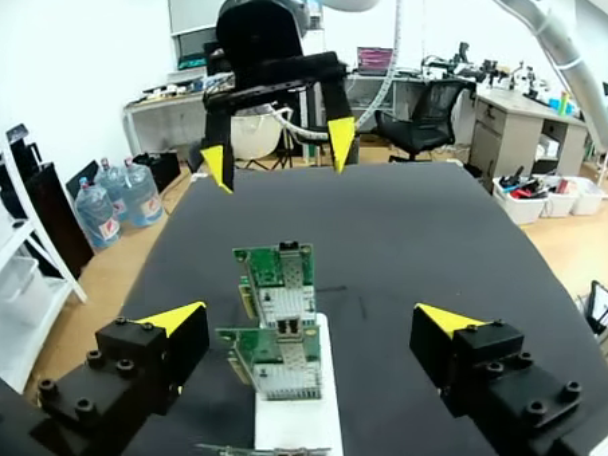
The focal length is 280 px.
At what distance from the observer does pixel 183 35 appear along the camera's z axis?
2.516 m

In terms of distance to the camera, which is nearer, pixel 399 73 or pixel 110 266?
pixel 110 266

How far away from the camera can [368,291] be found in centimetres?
36.4

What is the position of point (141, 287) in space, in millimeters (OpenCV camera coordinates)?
(-254, 98, 385)

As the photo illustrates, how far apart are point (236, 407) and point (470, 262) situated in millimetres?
376

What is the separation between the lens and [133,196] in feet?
5.515

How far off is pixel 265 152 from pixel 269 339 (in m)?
1.900

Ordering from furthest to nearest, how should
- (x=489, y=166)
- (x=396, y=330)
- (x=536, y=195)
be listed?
1. (x=489, y=166)
2. (x=536, y=195)
3. (x=396, y=330)

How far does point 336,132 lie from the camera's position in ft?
0.683

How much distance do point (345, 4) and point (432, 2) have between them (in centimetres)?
290.8

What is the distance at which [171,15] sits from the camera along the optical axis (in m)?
2.284

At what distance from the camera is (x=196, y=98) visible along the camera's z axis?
213.2 cm

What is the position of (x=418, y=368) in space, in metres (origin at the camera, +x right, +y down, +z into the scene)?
(0.124, 0.157, 0.266)

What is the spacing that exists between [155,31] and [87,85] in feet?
3.898

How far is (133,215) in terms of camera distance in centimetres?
176.8

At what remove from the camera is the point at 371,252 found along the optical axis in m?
0.424

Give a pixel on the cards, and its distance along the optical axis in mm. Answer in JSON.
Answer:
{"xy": [274, 362], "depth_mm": 183}

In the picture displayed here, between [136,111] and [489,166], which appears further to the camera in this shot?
[136,111]
